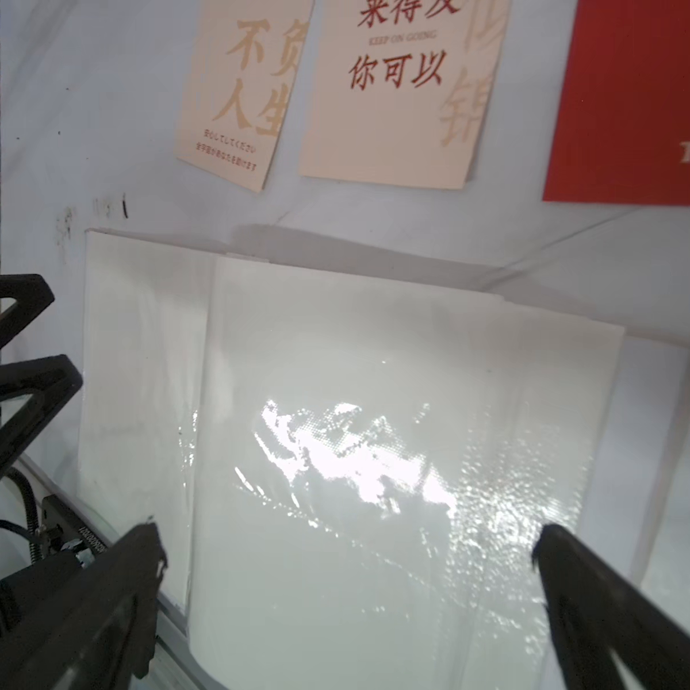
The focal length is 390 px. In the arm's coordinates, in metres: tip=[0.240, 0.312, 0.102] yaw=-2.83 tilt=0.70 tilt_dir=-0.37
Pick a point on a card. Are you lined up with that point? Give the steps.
Card: pixel (409, 56)
Where the gripper would land if it went straight down: (452, 451)
Gap right in the picture ≈ -0.025 m
Gap up in the picture ≈ 0.163 m
Picture right, in the arm's axes = (cos(yaw), sin(yaw)) = (cos(-2.83), sin(-2.83)) = (-0.952, -0.307)
Picture up, in the arm's axes = (-sin(yaw), cos(yaw)) = (0.307, -0.952)
Move = gap right × picture right + gap up × picture up = -0.025 × (-0.952, -0.307) + 0.163 × (0.307, -0.952) = (0.074, -0.148) m
New position = tip + move = (0.240, 0.312) + (0.074, -0.148) = (0.314, 0.164) m
Length of the move = √(0.074² + (-0.148)²) = 0.165 m
Lined up (within 0.02 m)? 0.165 ≥ 0.02, so no
